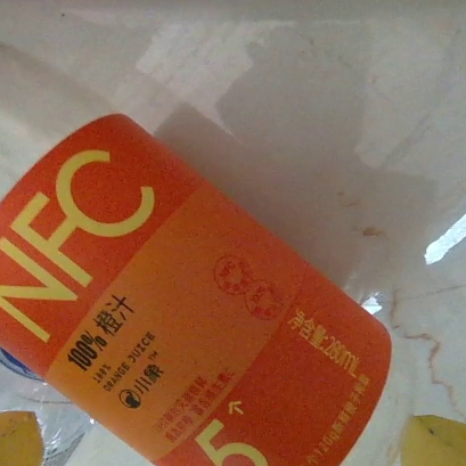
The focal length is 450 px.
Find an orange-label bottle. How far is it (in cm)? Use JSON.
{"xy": [115, 272], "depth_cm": 7.6}
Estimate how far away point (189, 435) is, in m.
0.081
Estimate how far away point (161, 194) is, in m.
0.081
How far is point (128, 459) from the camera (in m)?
0.169
